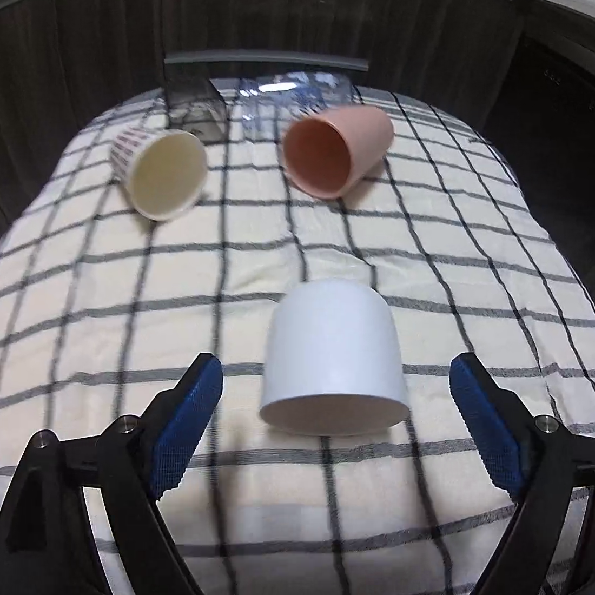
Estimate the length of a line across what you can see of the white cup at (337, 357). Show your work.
Physical span ≈ 5.9 cm
Endpoints: (264, 357), (401, 357)
Span in pixels = 401 − 264 = 137 px
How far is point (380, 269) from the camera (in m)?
0.25
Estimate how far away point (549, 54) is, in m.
0.56
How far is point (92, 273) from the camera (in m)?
0.20
